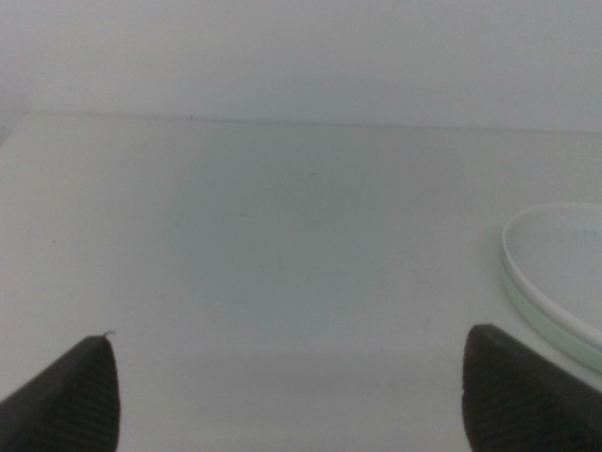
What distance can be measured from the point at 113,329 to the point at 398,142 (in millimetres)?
368

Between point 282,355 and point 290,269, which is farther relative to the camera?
point 290,269

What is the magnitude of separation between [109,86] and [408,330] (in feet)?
1.333

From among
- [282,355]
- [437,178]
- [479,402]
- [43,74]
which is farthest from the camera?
[43,74]

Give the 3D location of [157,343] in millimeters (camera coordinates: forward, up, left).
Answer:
(328, -68, 84)

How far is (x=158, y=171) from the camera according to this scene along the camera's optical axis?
0.502 metres

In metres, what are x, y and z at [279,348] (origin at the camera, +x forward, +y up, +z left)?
(0.332, -0.072, 0.013)

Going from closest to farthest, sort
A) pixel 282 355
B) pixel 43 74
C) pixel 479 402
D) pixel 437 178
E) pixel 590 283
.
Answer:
pixel 479 402, pixel 282 355, pixel 590 283, pixel 437 178, pixel 43 74

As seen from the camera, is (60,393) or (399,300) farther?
(399,300)

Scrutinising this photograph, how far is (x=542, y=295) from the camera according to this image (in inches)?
14.02

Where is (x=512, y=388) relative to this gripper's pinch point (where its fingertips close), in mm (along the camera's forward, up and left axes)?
(-21, 2, -37)

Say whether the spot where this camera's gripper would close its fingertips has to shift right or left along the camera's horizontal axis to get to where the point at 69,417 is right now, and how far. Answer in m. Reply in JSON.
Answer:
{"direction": "left", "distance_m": 0.037}

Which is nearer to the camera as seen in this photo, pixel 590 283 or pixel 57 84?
pixel 590 283

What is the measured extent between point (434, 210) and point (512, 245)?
0.072 metres

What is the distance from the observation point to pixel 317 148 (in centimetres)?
56.8

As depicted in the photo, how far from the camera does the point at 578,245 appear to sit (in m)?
0.446

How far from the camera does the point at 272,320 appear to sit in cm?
35.1

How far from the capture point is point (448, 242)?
441mm

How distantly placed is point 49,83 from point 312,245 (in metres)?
0.346

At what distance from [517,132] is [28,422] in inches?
25.16

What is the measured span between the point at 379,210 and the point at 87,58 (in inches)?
13.06

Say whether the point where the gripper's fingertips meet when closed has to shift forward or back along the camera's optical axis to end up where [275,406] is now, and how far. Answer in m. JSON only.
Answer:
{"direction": "forward", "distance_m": 0.180}

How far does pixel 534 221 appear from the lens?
0.459 metres

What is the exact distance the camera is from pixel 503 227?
0.466 metres

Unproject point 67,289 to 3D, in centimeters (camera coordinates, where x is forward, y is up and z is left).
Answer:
(36.0, -4.1, 15.0)

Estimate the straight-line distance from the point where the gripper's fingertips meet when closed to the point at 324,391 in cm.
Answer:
20.1

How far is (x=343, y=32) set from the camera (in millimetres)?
575
